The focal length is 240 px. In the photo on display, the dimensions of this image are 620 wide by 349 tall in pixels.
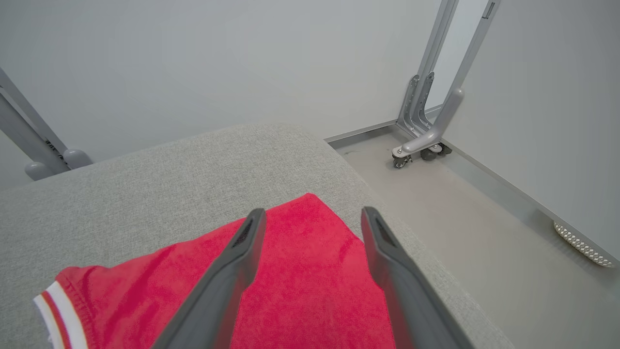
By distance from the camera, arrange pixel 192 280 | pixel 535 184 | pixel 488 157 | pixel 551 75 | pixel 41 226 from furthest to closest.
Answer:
1. pixel 488 157
2. pixel 535 184
3. pixel 551 75
4. pixel 41 226
5. pixel 192 280

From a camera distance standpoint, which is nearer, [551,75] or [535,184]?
[551,75]

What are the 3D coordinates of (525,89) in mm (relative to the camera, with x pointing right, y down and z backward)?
(465, -180, -505)

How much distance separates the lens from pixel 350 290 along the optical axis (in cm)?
17.1

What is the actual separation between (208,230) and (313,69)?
1.792 feet

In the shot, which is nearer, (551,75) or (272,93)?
(551,75)

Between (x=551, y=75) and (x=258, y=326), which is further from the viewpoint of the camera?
(x=551, y=75)

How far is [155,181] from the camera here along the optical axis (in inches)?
10.61

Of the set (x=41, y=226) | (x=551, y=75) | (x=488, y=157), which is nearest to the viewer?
(x=41, y=226)

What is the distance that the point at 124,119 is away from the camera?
1.717 feet

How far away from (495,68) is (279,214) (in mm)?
630

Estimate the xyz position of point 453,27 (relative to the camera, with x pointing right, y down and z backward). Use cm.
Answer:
(39.6, -40.3, -65.5)

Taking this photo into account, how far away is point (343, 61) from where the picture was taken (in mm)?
664

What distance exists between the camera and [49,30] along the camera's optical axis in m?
0.369

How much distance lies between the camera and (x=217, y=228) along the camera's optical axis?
227 millimetres

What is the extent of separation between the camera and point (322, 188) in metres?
0.268

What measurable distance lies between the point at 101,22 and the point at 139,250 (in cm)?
43.5

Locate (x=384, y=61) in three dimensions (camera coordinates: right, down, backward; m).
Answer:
(0.225, -0.337, -0.723)

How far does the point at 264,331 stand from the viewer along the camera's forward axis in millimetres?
153

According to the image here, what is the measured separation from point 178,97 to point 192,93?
0.031 metres

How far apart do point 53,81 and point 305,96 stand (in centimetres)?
53.8

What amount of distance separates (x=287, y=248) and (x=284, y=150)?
0.156 m

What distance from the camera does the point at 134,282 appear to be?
0.173 meters
